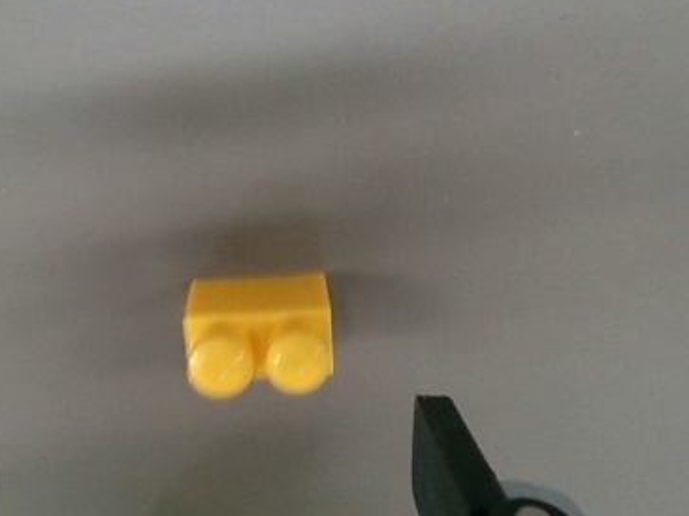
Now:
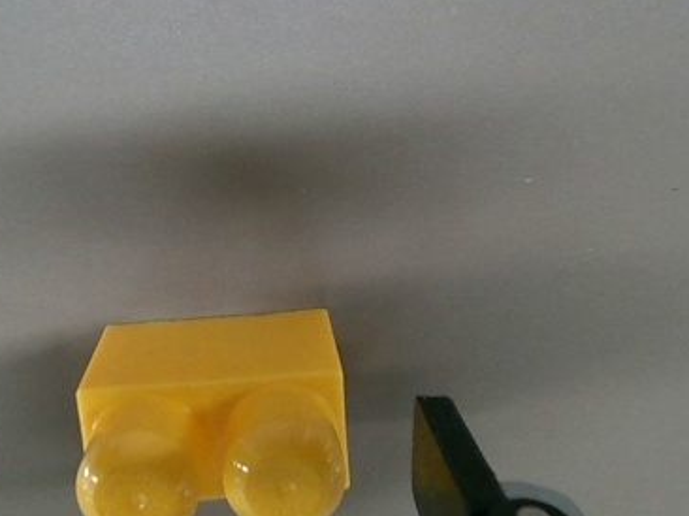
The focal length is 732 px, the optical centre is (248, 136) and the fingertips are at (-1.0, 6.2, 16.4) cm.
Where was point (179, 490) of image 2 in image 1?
[243, 369]
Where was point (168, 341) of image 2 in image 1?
[230, 290]
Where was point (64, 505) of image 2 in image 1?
[166, 385]
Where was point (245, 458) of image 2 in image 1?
[277, 355]
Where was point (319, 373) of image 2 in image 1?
[316, 312]
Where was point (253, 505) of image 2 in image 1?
[282, 378]
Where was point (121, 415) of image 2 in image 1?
[209, 329]
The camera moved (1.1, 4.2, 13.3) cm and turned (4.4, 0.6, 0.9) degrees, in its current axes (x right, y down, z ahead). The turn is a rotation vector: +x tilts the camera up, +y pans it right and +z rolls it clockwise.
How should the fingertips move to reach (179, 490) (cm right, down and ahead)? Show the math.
In image 1: (243, 369)
Lens distortion: small
Without the rotation = (243, 369) rotated by (-4.4, -0.6, -0.9) degrees = (239, 433)
Parallax in x = 239 − 179 = 60 px
Pixels from centre = 239 − 248 = -9 px
Depth = (focal length × move right − pixels from centre × move ahead) ÷ parallax = (732 × 1.1 − (-9) × 13.3) ÷ 60 = (805.2 − (-119.7)) ÷ 60 = 924.9 ÷ 60 = 15.4 cm
Right of the camera = (x − centre x) × depth ÷ focal length = (179 − 248) × 15.4 ÷ 732 = -1.5 cm
Down from the camera = (y − centre y) × depth ÷ focal length = (490 − 136) × 15.4 ÷ 732 = 7.4 cm
Offset = (right, down, depth) − fingertips = (-1.5, 7.4, 15.4) − (-1.0, 6.2, 16.4) = (-0.5, 1.2, -1.0) cm
Between the fingers? maybe
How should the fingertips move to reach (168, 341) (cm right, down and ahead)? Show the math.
In image 1: (230, 290)
Lens distortion: small
Without the rotation = (230, 290) rotated by (-4.4, -0.6, -0.9) degrees = (225, 350)
Parallax in x = 225 − 168 = 57 px
Pixels from centre = 225 − 248 = -23 px
Depth = (focal length × move right − pixels from centre × move ahead) ÷ parallax = (732 × 1.1 − (-23) × 13.3) ÷ 57 = (805.2 − (-305.9)) ÷ 57 = 1111.1 ÷ 57 = 19.5 cm
Right of the camera = (x − centre x) × depth ÷ focal length = (168 − 248) × 19.5 ÷ 732 = -2.1 cm
Down from the camera = (y − centre y) × depth ÷ focal length = (341 − 136) × 19.5 ÷ 732 = 5.5 cm
Offset = (right, down, depth) − fingertips = (-2.1, 5.5, 19.5) − (-1.0, 6.2, 16.4) = (-1.1, -0.7, 3.1) cm
Between the fingers? no
